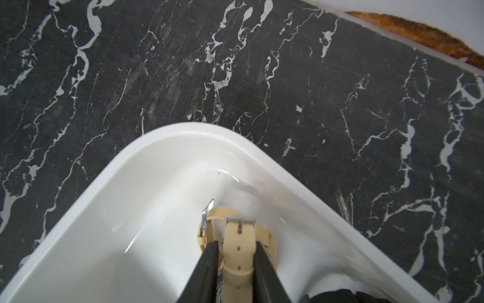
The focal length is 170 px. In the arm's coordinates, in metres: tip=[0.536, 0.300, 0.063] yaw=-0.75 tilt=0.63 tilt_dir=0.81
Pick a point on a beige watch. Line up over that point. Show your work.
Beige watch: pixel (239, 223)
Where the gripper would land: (237, 249)
Gap right in the image ~ 0.001 m
Gap up in the image ~ 0.016 m
Image right, in the arm's axes = (cos(yaw), sin(yaw)) = (cos(-0.75), sin(-0.75)) = (0.732, -0.682)
Image up, in the arm's axes = (-sin(yaw), cos(yaw)) = (0.682, 0.732)
Move = gap right * image right + gap up * image up = 0.001 * (0.732, -0.682) + 0.016 * (0.682, 0.732) = (0.012, 0.011) m
New position = tip + move = (0.536, 0.300) + (0.012, 0.011) = (0.548, 0.311) m
Length of the move = sqrt(0.012**2 + 0.011**2) = 0.016 m
Lined up before moving (within 0.02 m)? 0.016 < 0.02, so yes
